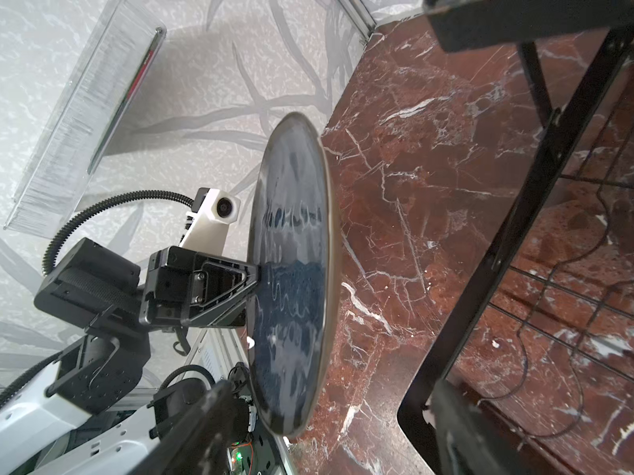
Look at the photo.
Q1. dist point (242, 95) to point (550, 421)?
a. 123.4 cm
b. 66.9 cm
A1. b

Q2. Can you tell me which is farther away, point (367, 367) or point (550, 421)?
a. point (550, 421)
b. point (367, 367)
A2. b

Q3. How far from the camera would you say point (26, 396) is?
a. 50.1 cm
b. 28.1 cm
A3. b

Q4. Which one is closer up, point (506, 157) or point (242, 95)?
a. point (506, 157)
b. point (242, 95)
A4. a

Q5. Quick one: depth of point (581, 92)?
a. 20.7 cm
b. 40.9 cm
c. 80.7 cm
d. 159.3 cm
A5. a

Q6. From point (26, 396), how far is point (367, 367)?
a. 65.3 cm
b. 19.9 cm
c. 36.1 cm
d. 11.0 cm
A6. c

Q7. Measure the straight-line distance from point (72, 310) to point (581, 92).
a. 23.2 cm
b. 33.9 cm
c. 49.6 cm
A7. c

